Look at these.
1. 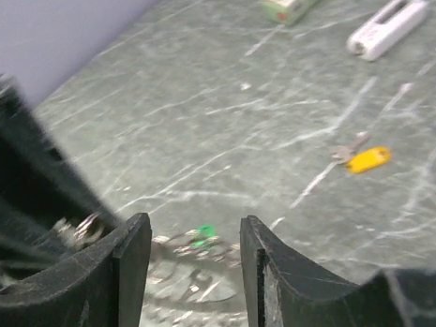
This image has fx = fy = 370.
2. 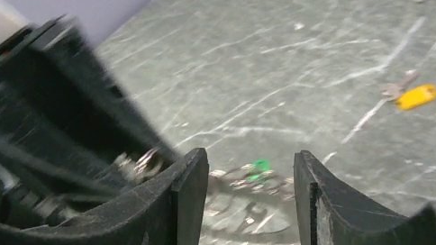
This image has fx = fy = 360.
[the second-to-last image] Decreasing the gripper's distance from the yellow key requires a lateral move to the right.
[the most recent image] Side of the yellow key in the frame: right.
